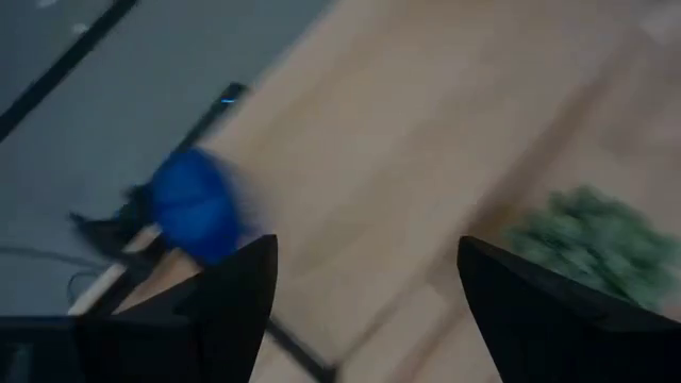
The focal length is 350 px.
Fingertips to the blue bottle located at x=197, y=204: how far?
It measures 11.2 cm.

